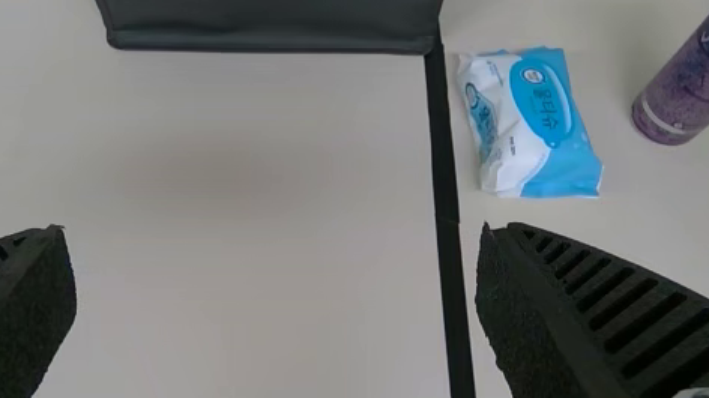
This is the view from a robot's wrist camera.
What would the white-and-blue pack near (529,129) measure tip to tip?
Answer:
0.119 m
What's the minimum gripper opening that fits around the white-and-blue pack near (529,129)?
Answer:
0.081 m
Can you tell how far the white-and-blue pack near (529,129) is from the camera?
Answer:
0.442 m
